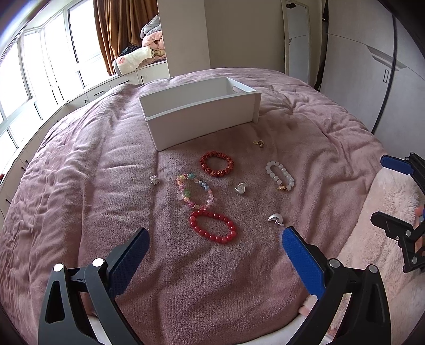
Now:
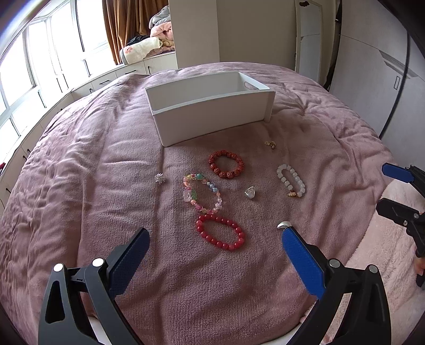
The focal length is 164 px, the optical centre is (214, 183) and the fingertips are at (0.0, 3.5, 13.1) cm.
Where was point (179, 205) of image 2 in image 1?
[174, 203]
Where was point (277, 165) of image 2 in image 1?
[266, 162]
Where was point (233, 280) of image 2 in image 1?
[227, 271]
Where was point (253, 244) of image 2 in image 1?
[245, 236]
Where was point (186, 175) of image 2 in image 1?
[179, 175]
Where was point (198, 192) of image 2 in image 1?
[191, 190]
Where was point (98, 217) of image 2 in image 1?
[97, 217]
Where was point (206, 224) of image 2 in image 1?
[199, 220]
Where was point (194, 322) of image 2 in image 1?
[191, 314]
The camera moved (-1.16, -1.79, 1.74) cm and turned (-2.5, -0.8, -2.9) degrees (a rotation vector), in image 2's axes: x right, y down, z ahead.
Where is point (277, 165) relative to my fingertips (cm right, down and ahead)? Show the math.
In image 1: (266, 162)
Lens distortion: small
Without the rotation = (266, 162) rotated by (2.5, 0.8, 2.9) degrees = (270, 157)
Shift in y = 157 − 165 = -8 px, too small to triangulate
Depth ≈ 32.9 cm
Right of the camera ≈ 13.5 cm
Down from the camera ≈ -3.8 cm
From the fingertips = (right, down, depth) − fingertips = (13.5, -3.8, 32.9) − (0.0, 3.5, 13.1) = (13.5, -7.3, 19.8) cm
Between the fingers? no
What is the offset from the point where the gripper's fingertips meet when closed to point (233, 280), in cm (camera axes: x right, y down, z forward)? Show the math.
In image 1: (227, 271)
Lens distortion: too large to triangulate
Depth ≈ 20.9 cm
Right of the camera ≈ 2.8 cm
Down from the camera ≈ 14.2 cm
From the fingertips = (right, down, depth) − fingertips = (2.8, 14.2, 20.9) − (0.0, 3.5, 13.1) = (2.8, 10.7, 7.8) cm
Between the fingers? no
